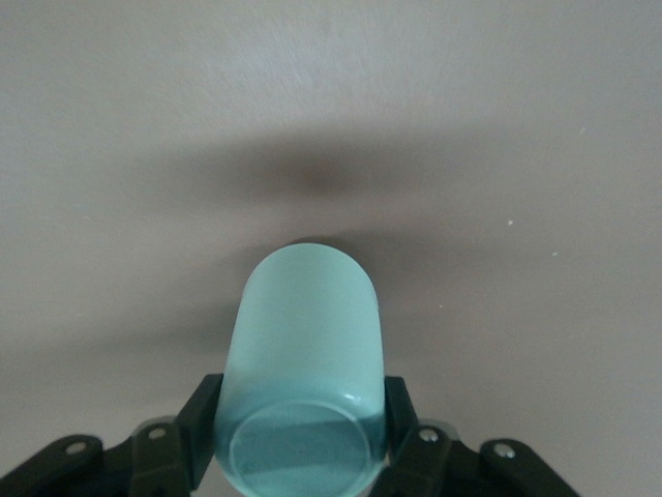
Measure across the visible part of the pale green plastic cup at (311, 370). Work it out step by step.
Physical span ≈ 5.8 cm
Edge pixels: (224, 370), (383, 370)
Span in the image = 383 − 224 = 159 px
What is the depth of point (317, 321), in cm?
15.2
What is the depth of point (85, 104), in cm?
18.3
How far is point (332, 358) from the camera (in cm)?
13.6
